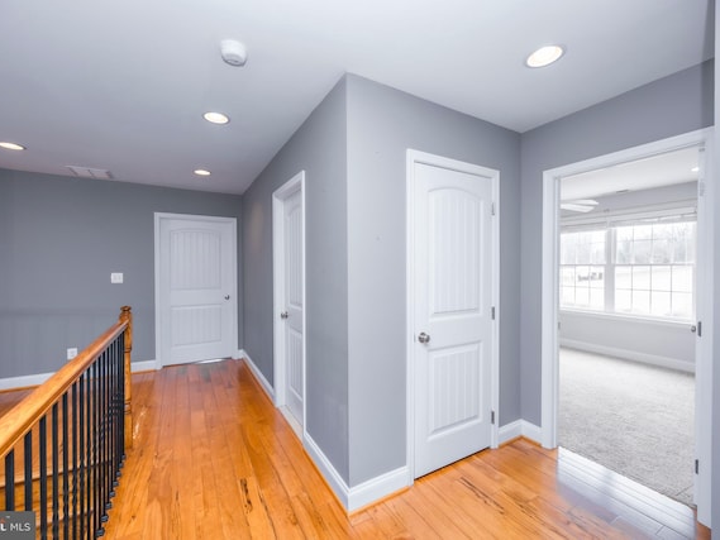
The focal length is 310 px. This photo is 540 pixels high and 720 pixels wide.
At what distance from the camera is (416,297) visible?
2.00 meters

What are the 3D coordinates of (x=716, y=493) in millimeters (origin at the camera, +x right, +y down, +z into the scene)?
(1223, 770, 1099)

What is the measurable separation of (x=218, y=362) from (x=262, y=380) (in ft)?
4.37

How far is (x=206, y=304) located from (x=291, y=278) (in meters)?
2.35

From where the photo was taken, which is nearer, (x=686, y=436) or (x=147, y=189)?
(x=686, y=436)

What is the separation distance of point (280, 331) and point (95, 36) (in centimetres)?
240

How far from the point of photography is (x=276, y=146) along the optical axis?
2.80 metres

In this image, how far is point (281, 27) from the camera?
4.65 ft

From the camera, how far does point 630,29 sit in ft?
4.92

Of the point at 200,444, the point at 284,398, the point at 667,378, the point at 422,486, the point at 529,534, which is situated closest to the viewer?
the point at 529,534

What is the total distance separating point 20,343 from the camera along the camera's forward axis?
3484mm

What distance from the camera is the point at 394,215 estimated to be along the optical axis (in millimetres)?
1915

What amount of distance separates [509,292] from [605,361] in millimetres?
3449

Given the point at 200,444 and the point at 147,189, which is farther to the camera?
the point at 147,189

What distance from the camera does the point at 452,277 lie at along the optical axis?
2168 millimetres

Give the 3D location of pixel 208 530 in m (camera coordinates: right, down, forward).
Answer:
(-0.79, 1.35, 1.60)

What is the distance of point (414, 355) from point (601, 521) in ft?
4.18

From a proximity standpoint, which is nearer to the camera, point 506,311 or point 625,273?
point 506,311

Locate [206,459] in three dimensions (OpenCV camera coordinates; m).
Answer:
(-1.09, 1.35, 2.19)

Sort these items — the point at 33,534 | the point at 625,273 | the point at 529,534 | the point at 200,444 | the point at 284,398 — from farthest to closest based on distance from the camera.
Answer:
the point at 625,273 > the point at 284,398 > the point at 200,444 > the point at 529,534 > the point at 33,534

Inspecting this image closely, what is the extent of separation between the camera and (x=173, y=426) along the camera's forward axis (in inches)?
104

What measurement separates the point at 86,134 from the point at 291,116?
5.78ft

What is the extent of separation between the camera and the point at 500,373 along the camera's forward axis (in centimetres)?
245
